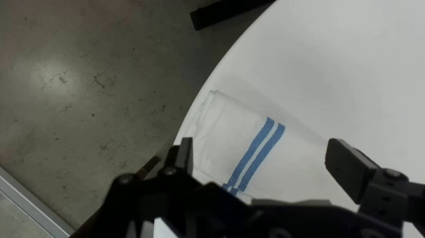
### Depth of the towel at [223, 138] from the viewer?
Approximately 283 mm.

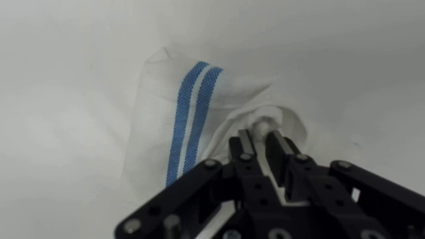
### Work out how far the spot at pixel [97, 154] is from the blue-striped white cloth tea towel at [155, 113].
Approximately 106 mm.

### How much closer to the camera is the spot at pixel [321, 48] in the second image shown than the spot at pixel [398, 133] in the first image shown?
99 mm.

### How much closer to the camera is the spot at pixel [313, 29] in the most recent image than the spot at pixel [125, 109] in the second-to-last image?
973 mm.

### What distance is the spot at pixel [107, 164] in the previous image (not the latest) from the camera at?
Approximately 1230 mm.

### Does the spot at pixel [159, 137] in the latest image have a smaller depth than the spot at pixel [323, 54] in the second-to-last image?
Yes.

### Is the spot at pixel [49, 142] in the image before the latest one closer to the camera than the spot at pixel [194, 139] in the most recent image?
No.

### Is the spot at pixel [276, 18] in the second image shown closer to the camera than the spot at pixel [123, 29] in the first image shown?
Yes.

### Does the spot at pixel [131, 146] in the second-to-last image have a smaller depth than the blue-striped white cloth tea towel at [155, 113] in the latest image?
No.

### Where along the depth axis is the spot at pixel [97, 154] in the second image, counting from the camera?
Approximately 267 mm.

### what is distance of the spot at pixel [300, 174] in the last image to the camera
Approximately 117 mm.

